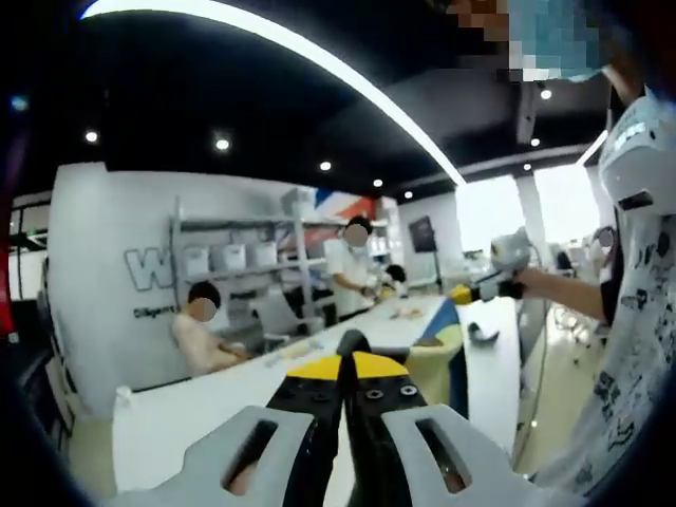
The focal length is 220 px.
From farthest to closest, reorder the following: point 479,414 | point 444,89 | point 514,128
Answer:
point 514,128 > point 444,89 > point 479,414

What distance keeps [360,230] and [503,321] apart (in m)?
1.30

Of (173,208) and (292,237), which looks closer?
(173,208)

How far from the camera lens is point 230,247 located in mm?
2164

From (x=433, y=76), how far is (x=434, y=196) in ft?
13.07

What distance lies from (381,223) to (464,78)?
3.13 metres

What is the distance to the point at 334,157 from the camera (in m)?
3.65

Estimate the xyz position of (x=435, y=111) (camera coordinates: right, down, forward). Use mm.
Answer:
(1361, -2100, 2626)

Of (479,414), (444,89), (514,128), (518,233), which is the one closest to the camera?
(518,233)

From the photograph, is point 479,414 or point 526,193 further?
point 526,193

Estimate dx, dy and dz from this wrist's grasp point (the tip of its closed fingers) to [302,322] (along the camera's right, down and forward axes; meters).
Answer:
(-0.435, 0.687, 2.196)

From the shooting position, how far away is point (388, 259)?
476.1 centimetres

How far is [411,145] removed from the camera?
3.57 meters

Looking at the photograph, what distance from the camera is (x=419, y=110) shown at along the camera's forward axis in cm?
259.7

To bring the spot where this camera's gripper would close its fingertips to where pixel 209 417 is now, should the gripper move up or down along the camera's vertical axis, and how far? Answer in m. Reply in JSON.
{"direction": "down", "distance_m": 0.512}

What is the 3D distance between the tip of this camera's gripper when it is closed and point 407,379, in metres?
0.06

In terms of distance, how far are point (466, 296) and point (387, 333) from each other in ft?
3.33

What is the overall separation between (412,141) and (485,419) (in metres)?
3.97

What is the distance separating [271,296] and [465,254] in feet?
11.55

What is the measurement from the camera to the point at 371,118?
2.75 metres

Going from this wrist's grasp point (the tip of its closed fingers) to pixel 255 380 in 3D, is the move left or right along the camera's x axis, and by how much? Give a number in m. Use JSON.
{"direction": "left", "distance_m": 0.385}

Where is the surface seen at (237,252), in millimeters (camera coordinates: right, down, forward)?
(-1141, -12, 2233)

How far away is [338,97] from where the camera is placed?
2.24 m

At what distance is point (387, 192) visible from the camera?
559.6 centimetres

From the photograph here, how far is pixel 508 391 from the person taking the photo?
0.47 metres

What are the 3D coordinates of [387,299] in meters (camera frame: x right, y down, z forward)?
(0.442, 0.457, 2.211)
